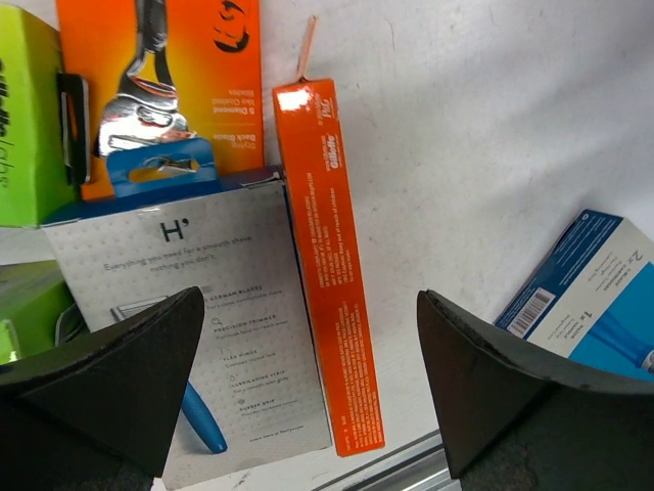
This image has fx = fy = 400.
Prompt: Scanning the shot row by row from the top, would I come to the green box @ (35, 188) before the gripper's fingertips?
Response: yes

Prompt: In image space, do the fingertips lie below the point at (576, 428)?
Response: no

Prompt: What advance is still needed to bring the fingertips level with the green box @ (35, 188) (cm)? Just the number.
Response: 5.7

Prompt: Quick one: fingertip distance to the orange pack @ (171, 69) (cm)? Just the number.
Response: 14.8

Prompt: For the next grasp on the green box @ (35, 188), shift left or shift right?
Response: left

